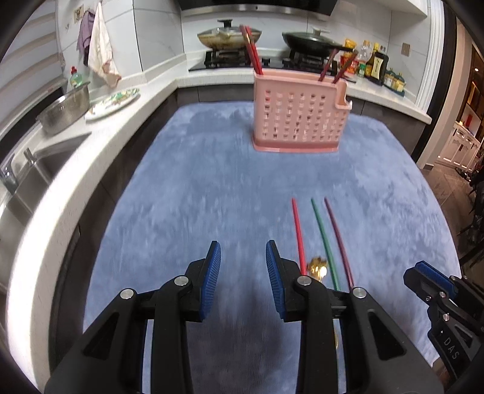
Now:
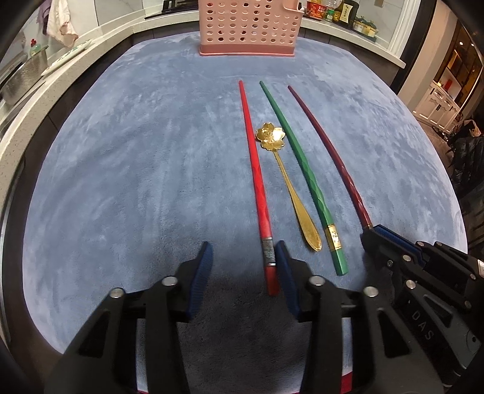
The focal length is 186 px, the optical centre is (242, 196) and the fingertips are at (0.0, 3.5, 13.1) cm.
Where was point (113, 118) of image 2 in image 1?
[181, 222]
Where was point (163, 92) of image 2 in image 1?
[227, 203]
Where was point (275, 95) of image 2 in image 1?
[323, 216]
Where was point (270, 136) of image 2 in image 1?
[318, 271]
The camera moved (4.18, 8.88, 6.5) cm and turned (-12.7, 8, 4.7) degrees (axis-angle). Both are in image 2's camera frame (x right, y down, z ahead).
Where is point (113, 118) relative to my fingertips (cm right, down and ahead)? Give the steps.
Match in image 1: (181, 222)
Lens distortion: too large to triangulate
Depth by eye ≈ 17.8 cm
Right of the camera ≈ -16.2 cm
Down from the camera ≈ -9.8 cm
Offset = (right, down, depth) - fingertips = (-16.2, -9.8, 17.8) - (0.0, 3.5, 13.1) = (-16.2, -13.3, 4.7) cm
Between the fingers? no
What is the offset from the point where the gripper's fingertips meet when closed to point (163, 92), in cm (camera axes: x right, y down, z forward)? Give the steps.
Match in image 1: (227, 203)
Lens distortion: too large to triangulate
Depth by eye ≈ 20.0 cm
Right of the camera ≈ -10.3 cm
Down from the camera ≈ -13.5 cm
Offset = (right, down, depth) - fingertips = (-10.3, -13.5, 20.0) - (0.0, 3.5, 13.1) = (-10.3, -17.0, 6.9) cm
Between the fingers? no
